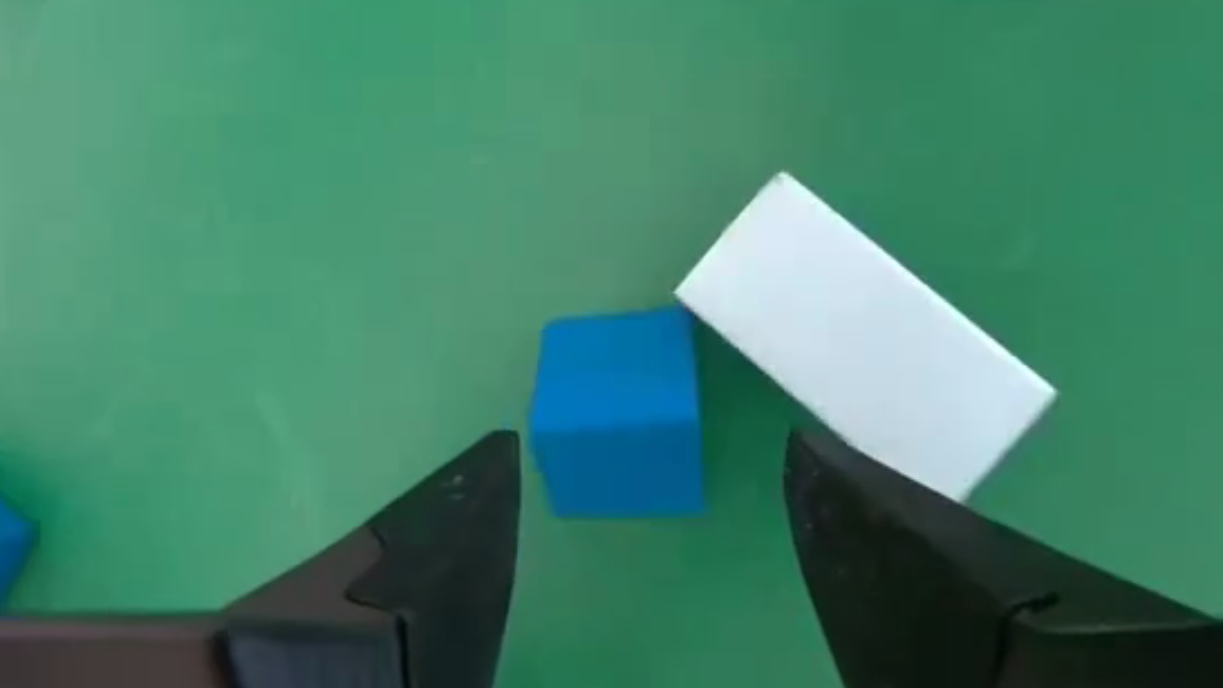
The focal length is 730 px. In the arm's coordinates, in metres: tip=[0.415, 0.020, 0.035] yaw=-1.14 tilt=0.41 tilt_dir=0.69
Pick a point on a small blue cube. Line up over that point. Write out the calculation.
Small blue cube: at (621, 411)
Going straight down, the gripper lands at: (652, 464)
Error right in the image ≈ -0.005 m
Error up in the image ≈ 0.009 m
Image right, in the arm's axes = (cos(yaw), sin(yaw)) = (cos(-1.14), sin(-1.14)) = (0.418, -0.909)
Image up, in the arm's axes = (-sin(yaw), cos(yaw)) = (0.909, 0.418)
Move = error right * image right + error up * image up = -0.005 * (0.418, -0.909) + 0.009 * (0.909, 0.418) = (0.006, 0.008) m
Target = tip + move = (0.415, 0.020) + (0.006, 0.008) = (0.421, 0.028) m
Distance to move = sqrt(0.006^2 + 0.008^2) = 0.010 m
Lined up before the move (within 0.02 m)? 0.010 < 0.02, so yes
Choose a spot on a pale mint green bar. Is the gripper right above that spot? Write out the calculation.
Pale mint green bar: at (863, 368)
Going straight down, the gripper lands at: (652, 464)
Error right in the image ≈ 0.037 m
Error up in the image ≈ 0.015 m
Image right, in the arm's axes = (cos(yaw), sin(yaw)) = (cos(-1.14), sin(-1.14)) = (0.418, -0.909)
Image up, in the arm's axes = (-sin(yaw), cos(yaw)) = (0.909, 0.418)
Move = error right * image right + error up * image up = 0.037 * (0.418, -0.909) + 0.015 * (0.909, 0.418) = (0.029, -0.027) m
Target = tip + move = (0.415, 0.020) + (0.029, -0.027) = (0.444, -0.007) m
Distance to move = sqrt(0.029^2 + (-0.027)^2) = 0.040 m
Lined up (within 0.02 m)? 0.040 >= 0.02, so no
